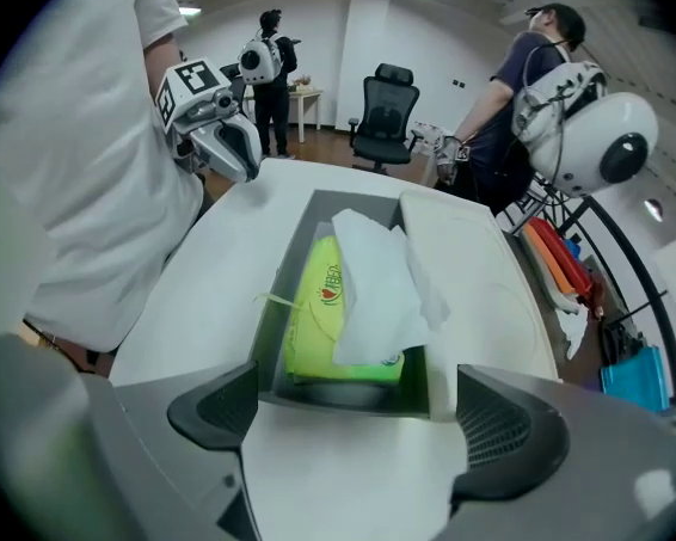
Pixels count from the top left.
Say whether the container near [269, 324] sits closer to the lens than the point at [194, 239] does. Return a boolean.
True
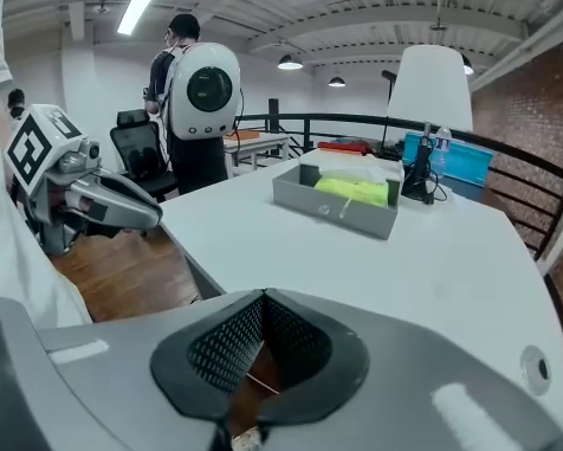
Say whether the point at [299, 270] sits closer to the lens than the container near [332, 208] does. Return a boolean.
True
